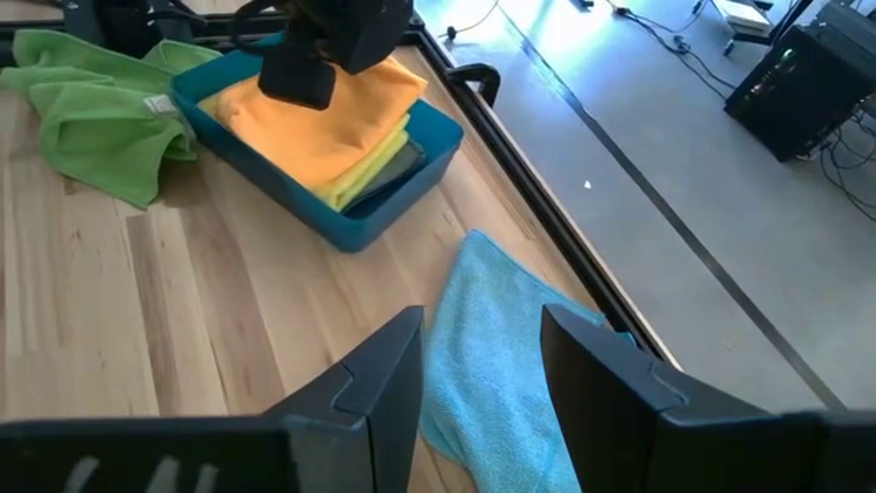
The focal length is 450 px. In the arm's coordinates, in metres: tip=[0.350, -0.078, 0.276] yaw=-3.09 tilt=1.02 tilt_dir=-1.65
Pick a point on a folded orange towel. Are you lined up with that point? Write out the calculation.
Folded orange towel: at (322, 123)
Spot straight below the gripper: below the image
Error right in the image ≈ -0.096 m
Error up in the image ≈ 0.335 m
Image right, in the arm's axes = (cos(yaw), sin(yaw)) = (cos(-3.09), sin(-3.09)) = (-0.999, -0.052)
Image up, in the arm's axes = (-sin(yaw), cos(yaw)) = (0.052, -0.999)
Move = error right · image right + error up · image up = -0.096 · (-0.999, -0.052) + 0.335 · (0.052, -0.999) = (0.113, -0.330) m
Goal = tip + move = (0.350, -0.078) + (0.113, -0.330) = (0.463, -0.408) m
Distance to move = √(0.113² + (-0.330)²) = 0.349 m
Lined up (within 0.02 m)? 0.349 ≥ 0.02, so no
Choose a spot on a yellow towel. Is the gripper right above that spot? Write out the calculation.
Yellow towel: at (367, 175)
Spot straight below the gripper: below the image
Error right in the image ≈ -0.043 m
Error up in the image ≈ 0.297 m
Image right, in the arm's axes = (cos(yaw), sin(yaw)) = (cos(-3.09), sin(-3.09)) = (-0.999, -0.052)
Image up, in the arm's axes = (-sin(yaw), cos(yaw)) = (0.052, -0.999)
Move = error right · image right + error up · image up = -0.043 · (-0.999, -0.052) + 0.297 · (0.052, -0.999) = (0.058, -0.294) m
Goal = tip + move = (0.350, -0.078) + (0.058, -0.294) = (0.408, -0.372) m
Distance to move = √(0.058² + (-0.294)²) = 0.300 m
Lined up (within 0.02 m)? 0.300 ≥ 0.02, so no
